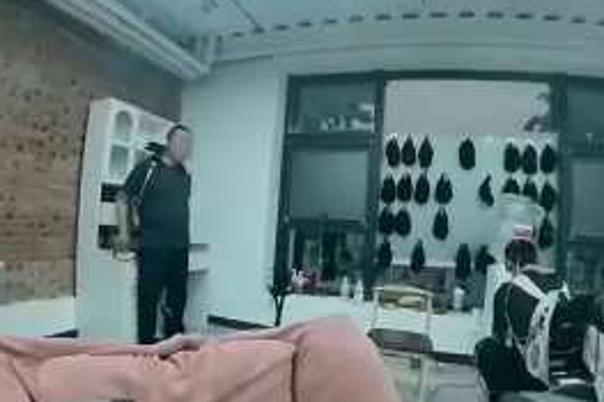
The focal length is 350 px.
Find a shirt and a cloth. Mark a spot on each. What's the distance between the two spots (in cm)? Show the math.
Shirt: pixel (159, 189), depth ≈ 222.5 cm
Cloth: pixel (159, 265), depth ≈ 230.6 cm
Offset across the image ≈ 52.6 cm
Depth offset = 230.6 − 222.5 = 8.1 cm
Straight-line distance = √(offset across the image² + depth offset²) = √(52.6² + 8.1²) = 53.2 cm
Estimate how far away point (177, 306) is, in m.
2.533
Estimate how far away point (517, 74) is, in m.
2.811
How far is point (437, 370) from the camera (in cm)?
244.8
